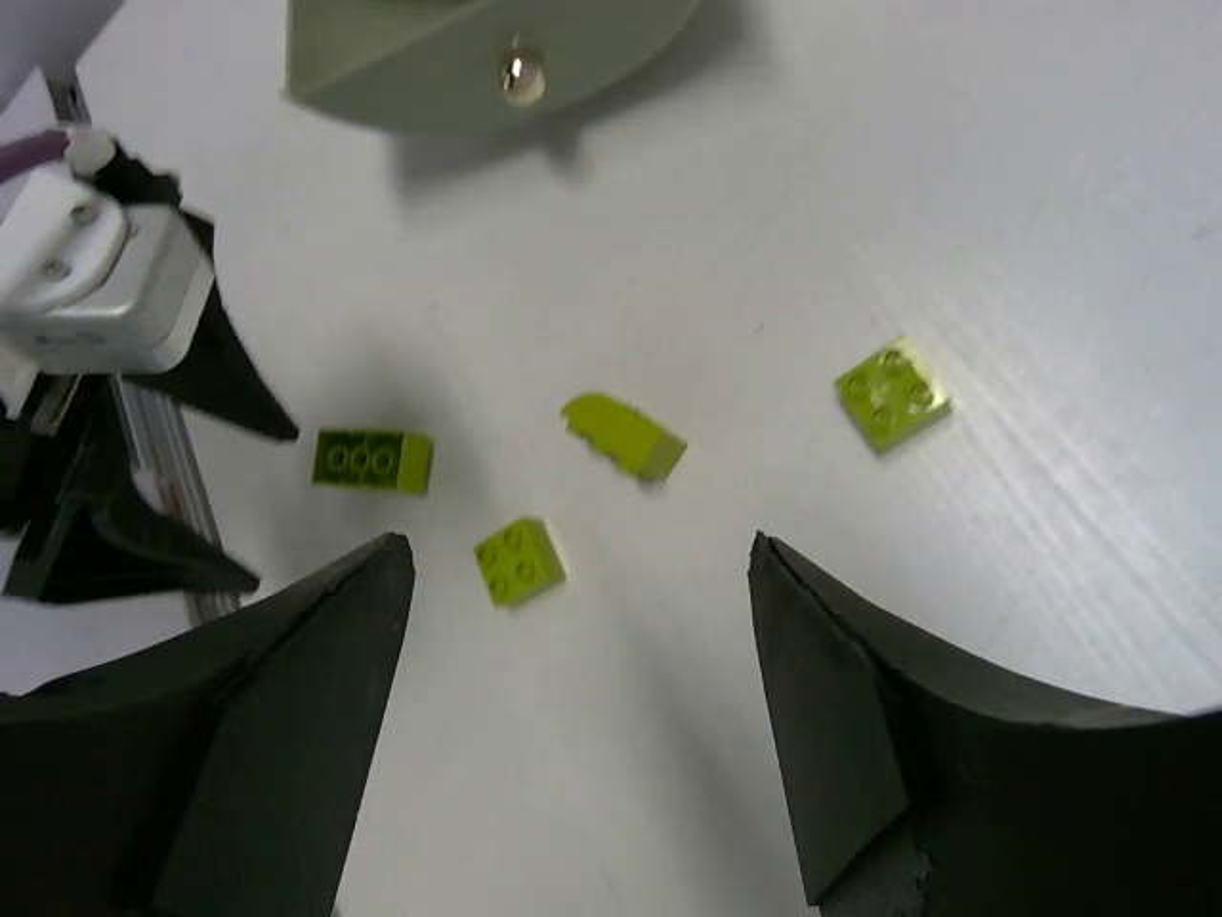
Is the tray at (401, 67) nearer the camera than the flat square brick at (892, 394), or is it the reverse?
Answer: The flat square brick.
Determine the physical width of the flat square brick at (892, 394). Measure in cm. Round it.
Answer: 3 centimetres.
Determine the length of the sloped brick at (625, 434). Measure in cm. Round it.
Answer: 5 centimetres.
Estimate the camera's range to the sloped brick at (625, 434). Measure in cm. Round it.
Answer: 32 centimetres.
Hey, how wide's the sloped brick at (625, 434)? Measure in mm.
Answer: 26 millimetres.
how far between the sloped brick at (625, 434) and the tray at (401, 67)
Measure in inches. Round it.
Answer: 8 inches.
